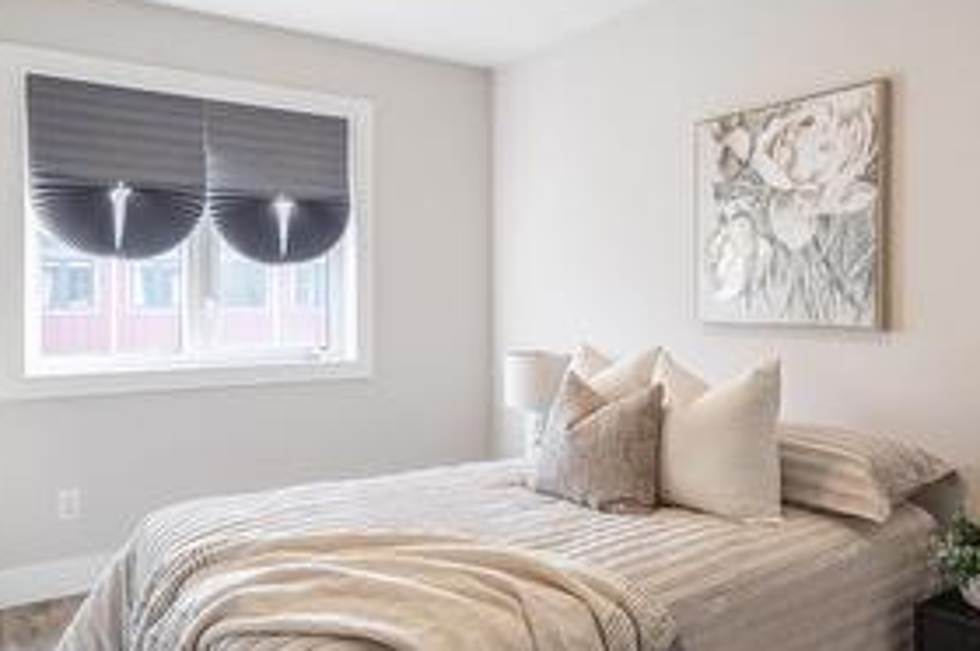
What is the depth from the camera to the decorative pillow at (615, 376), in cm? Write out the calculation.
Edges: (569, 369), (656, 369)
Real span parallel to the image plane ≈ 30.6 cm
Span in pixels = 656 − 569 = 87 px
Focal length ≈ 820 px
Distance from the camera = focal length × real span / span in pixels = 820 × 30.6 / 87 = 288.4 cm
